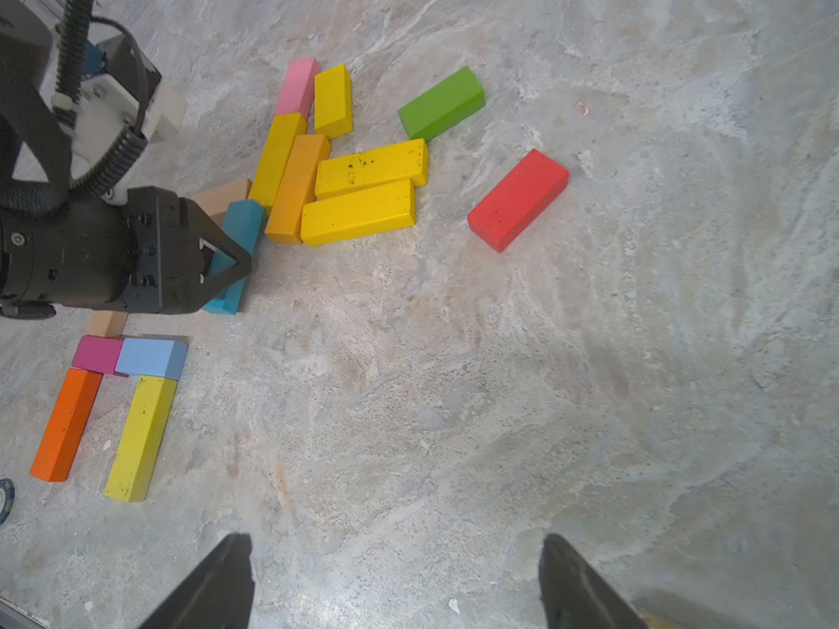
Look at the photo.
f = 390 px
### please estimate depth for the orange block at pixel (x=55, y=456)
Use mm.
328 millimeters

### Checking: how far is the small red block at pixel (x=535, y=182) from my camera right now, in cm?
24.9 centimeters

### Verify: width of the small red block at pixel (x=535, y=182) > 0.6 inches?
yes

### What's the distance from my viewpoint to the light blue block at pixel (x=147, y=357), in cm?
32.1 centimeters

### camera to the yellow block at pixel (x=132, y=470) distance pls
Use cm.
29.4 centimeters

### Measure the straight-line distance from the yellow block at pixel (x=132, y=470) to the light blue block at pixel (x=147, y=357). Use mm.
82 millimeters

